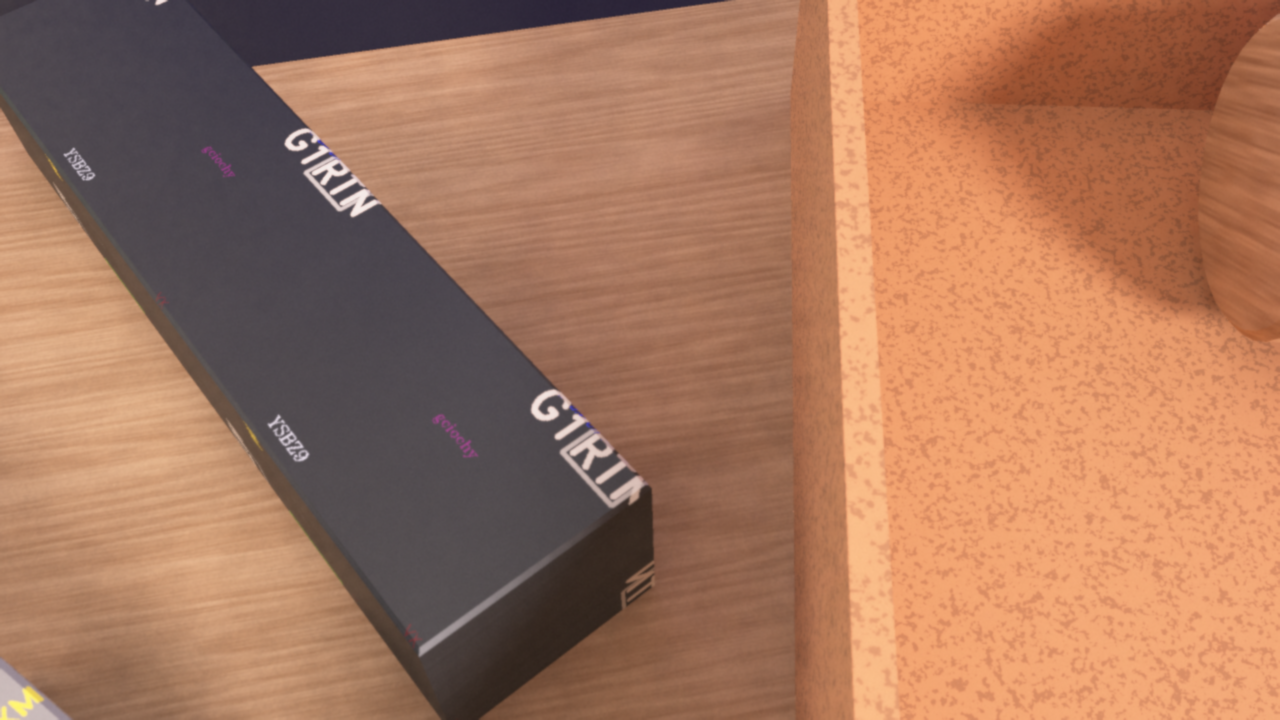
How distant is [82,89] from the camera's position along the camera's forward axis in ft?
0.818

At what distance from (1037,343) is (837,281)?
0.098 meters

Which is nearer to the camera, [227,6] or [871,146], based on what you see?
[871,146]

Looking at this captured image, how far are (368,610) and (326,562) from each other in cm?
2.3

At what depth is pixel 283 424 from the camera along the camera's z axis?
0.199 m

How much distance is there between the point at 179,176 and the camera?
0.234 metres

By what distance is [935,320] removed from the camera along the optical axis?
25.2 cm

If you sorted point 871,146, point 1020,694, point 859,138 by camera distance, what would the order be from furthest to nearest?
point 871,146, point 1020,694, point 859,138

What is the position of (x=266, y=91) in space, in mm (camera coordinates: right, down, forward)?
(-77, -55, 248)

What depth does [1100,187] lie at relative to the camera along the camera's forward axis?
0.273 meters

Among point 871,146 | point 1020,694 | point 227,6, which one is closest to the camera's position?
point 1020,694

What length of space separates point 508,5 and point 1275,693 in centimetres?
23.8

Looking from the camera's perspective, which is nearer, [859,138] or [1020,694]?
[859,138]

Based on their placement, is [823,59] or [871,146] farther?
[871,146]

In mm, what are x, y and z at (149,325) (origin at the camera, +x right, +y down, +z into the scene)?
(-105, -7, 259)

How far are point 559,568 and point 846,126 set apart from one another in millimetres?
81

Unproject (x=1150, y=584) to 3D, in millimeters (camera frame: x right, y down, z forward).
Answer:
(91, 40, 216)

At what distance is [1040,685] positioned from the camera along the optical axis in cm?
20.5

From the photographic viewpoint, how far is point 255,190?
0.758 feet

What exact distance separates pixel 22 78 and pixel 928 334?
7.72 inches

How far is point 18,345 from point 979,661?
0.672 ft

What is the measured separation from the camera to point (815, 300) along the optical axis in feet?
0.658

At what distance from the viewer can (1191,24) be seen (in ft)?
0.878
